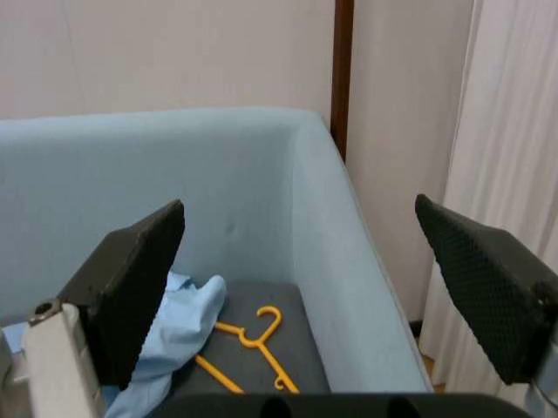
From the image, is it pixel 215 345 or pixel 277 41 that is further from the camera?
pixel 277 41

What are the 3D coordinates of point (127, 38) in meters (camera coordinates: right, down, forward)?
(-0.406, -0.350, 0.771)

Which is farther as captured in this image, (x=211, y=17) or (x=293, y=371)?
(x=211, y=17)

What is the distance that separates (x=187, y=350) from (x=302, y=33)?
692mm

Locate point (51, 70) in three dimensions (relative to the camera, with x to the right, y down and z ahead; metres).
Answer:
(-0.616, -0.286, 0.770)

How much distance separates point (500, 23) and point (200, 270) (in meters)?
0.95

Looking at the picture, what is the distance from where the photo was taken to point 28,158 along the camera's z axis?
0.71m

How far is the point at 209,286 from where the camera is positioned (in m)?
0.69

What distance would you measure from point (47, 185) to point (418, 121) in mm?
1095

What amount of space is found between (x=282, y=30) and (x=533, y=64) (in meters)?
0.62

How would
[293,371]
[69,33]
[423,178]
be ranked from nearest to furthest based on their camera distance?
[293,371], [69,33], [423,178]

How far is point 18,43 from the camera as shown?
0.74 m

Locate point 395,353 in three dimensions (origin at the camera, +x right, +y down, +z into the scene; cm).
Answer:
(15.5, 14.0, 36.7)

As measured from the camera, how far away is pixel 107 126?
2.442ft

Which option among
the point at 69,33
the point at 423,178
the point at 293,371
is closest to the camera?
the point at 293,371

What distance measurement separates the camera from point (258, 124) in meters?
0.78

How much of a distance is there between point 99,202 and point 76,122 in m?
0.17

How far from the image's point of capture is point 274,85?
2.786 feet

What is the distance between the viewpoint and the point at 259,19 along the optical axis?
2.610 feet

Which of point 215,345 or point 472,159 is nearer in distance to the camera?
point 215,345

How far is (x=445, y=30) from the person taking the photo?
0.86 meters

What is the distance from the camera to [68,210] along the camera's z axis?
0.74m

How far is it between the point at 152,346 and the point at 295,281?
41.8 centimetres
